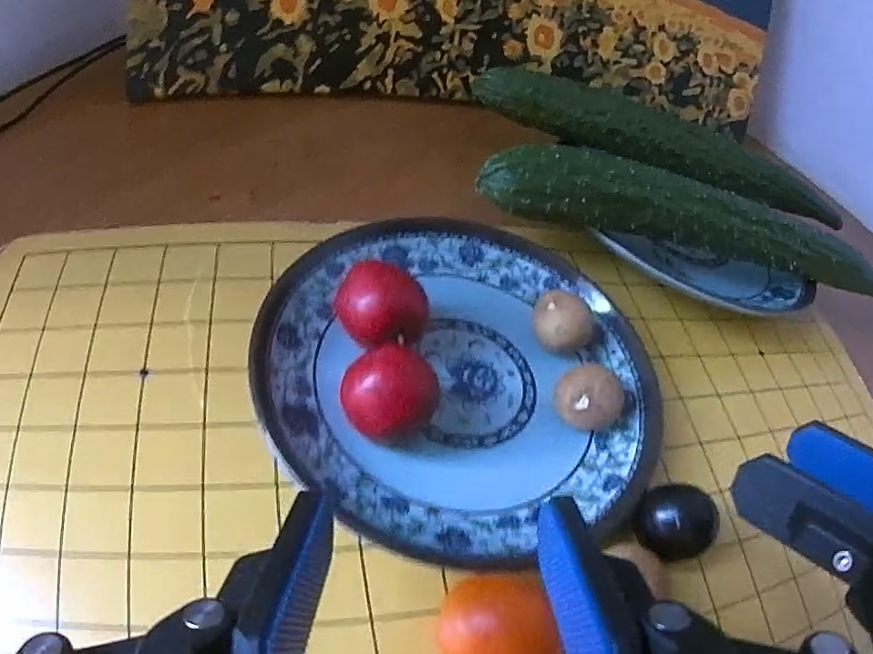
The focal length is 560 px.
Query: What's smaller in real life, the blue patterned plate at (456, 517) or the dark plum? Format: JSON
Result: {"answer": "dark plum"}
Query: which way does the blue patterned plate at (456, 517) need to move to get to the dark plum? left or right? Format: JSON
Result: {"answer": "right"}
